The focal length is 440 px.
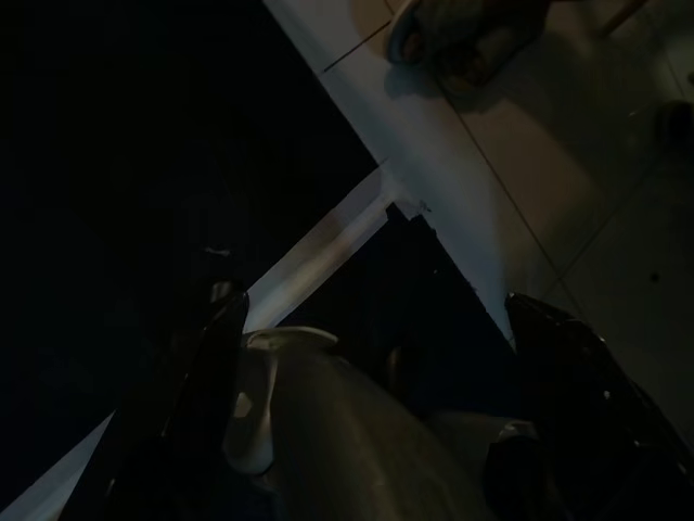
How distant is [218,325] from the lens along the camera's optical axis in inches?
3.48

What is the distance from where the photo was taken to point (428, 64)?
0.658 metres

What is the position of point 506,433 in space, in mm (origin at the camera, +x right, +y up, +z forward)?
(114, -127, 322)

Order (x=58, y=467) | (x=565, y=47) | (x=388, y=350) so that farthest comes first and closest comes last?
(x=565, y=47) → (x=388, y=350) → (x=58, y=467)

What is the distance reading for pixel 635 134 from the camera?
2.734 feet

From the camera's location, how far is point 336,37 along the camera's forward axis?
599 mm

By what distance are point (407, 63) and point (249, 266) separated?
14.68 inches

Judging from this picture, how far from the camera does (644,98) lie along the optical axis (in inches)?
33.09

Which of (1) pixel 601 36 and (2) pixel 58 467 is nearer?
(2) pixel 58 467

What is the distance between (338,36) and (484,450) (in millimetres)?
536

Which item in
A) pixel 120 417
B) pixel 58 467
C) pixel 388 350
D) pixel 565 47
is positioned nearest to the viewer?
pixel 120 417

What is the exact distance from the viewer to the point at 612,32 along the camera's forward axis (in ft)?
2.675

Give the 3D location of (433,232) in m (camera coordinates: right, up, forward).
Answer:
(0.121, 0.039, 0.652)

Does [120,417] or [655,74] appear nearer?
[120,417]

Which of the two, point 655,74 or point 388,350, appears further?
point 655,74

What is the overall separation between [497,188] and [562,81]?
0.248m

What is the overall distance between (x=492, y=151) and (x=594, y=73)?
0.281m

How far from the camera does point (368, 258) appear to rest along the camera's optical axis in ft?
1.984

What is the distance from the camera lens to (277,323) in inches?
22.15

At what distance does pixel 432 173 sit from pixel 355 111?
14.7 centimetres

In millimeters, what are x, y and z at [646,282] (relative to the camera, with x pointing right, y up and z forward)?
(562, -44, 833)

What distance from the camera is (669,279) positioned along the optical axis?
0.857m

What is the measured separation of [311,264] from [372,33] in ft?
1.116
